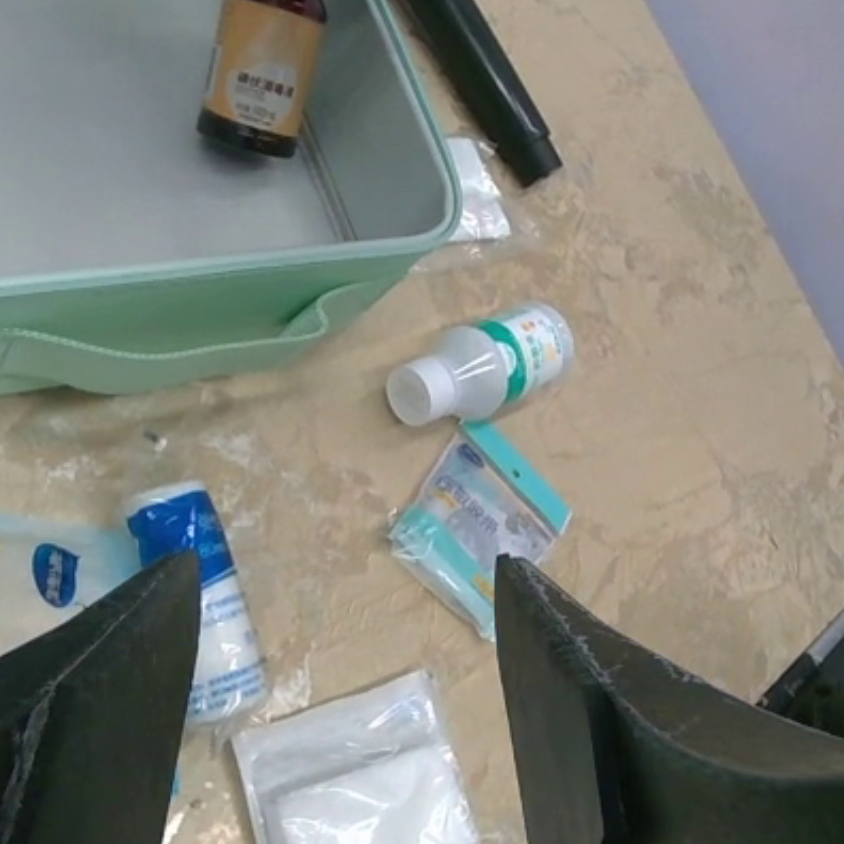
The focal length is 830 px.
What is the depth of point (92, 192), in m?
0.344
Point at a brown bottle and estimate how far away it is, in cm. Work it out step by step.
Location: (271, 28)
Edges: (217, 38), (315, 59)
Span in pixels = √((315 - 217)² + (59 - 38)²) = 100 px
Actual span ≈ 4.1 cm
Distance from the camera = focal length × actual span / span in pixels = 830 × 4.1 / 100 = 34.0 cm
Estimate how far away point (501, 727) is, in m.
0.373
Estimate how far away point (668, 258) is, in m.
0.580
